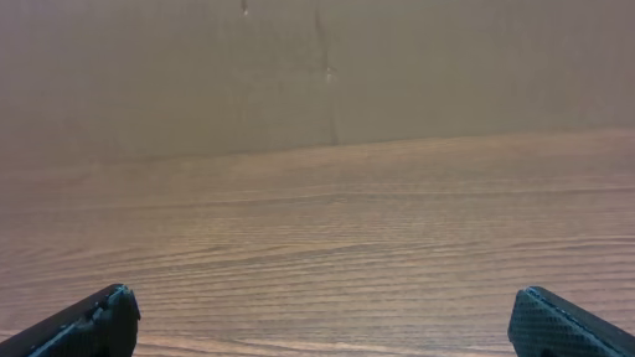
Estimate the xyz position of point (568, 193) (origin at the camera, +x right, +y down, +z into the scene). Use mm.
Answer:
(274, 17, 432)

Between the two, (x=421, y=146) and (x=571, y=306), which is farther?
(x=421, y=146)

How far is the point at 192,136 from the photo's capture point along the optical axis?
2.235 ft

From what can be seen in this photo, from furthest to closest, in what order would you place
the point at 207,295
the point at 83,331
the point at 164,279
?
the point at 164,279
the point at 207,295
the point at 83,331

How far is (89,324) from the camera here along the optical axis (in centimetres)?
7.9

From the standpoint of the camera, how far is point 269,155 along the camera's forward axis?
2.147 feet

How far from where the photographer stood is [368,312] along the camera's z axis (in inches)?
13.19

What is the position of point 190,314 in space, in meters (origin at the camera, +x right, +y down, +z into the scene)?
(-0.113, 0.121, 0.366)

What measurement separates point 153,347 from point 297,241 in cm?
16.7

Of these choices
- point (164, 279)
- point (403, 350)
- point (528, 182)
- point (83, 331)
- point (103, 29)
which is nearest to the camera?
point (83, 331)

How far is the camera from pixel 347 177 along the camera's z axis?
54.7cm

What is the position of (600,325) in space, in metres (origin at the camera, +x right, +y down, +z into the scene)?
(0.050, 0.026, 0.071)

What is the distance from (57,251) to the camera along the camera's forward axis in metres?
0.497

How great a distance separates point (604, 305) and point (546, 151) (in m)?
0.271

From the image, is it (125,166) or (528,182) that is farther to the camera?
(125,166)

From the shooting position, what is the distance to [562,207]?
0.414 meters

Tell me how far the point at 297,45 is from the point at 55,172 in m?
0.517

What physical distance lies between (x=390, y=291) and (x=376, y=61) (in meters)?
0.341

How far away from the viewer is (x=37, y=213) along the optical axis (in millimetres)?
598

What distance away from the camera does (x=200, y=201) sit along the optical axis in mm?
552

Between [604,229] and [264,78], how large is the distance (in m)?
0.465

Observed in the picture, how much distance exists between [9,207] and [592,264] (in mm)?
778
